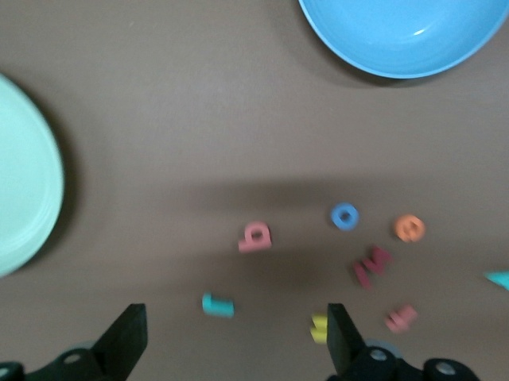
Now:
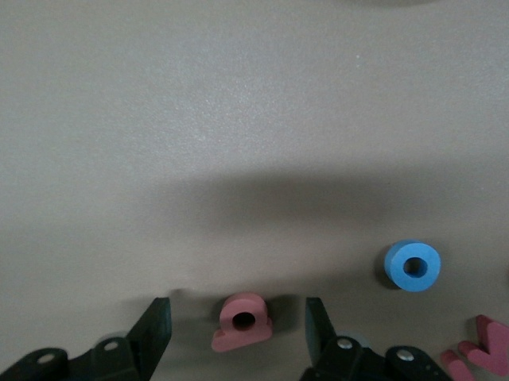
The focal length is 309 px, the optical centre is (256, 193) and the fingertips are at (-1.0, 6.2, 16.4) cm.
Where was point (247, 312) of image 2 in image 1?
[258, 230]
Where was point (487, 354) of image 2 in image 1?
[374, 264]
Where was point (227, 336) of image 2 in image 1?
[247, 244]
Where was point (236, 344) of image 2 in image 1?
[253, 249]
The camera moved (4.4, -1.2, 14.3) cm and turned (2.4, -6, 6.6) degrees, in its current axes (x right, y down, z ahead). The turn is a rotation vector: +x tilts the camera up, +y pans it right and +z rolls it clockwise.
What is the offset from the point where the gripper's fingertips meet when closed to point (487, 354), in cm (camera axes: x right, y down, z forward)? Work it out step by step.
In image 1: (374, 264)
Lens distortion: small
Without the rotation = (374, 264) rotated by (-2.4, 6, -6.6) degrees = (423, 265)
Parallax in y = 265 − 354 = -89 px
Pixels from centre = 265 − 193 = 72 px
Depth = (focal length × move down − pixels from centre × move ahead) / parallax = (309 × (-1.2) − 72 × 14.3) / (-89) = (-370.8 − 1029.6) / (-89) = -1400.4 / (-89) = 15.7 cm
Right of the camera = (x − centre x) × depth / focal length = (487 − 256) × 15.7 / 309 = 11.7 cm
Down from the camera = (y − centre y) × depth / focal length = (354 − 193) × 15.7 / 309 = 8.2 cm
From the fingertips = (right, down, depth) − fingertips = (11.7, 8.2, 15.7) − (-1.0, 6.2, 16.4) = (12.7, 2.0, -0.7) cm
Between the fingers? no
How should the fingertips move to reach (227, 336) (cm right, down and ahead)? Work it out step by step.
In image 1: (247, 244)
Lens distortion: small
Without the rotation = (247, 244) rotated by (-2.4, 6, -6.6) degrees = (286, 256)
Parallax in y = 256 − 336 = -80 px
Pixels from centre = 256 − 193 = 63 px
Depth = (focal length × move down − pixels from centre × move ahead) / parallax = (309 × (-1.2) − 63 × 14.3) / (-80) = (-370.8 − 900.9) / (-80) = -1271.7 / (-80) = 15.9 cm
Right of the camera = (x − centre x) × depth / focal length = (227 − 256) × 15.9 / 309 = -1.5 cm
Down from the camera = (y − centre y) × depth / focal length = (336 − 193) × 15.9 / 309 = 7.4 cm
From the fingertips = (right, down, depth) − fingertips = (-1.5, 7.4, 15.9) − (-1.0, 6.2, 16.4) = (-0.5, 1.2, -0.5) cm
Between the fingers? maybe
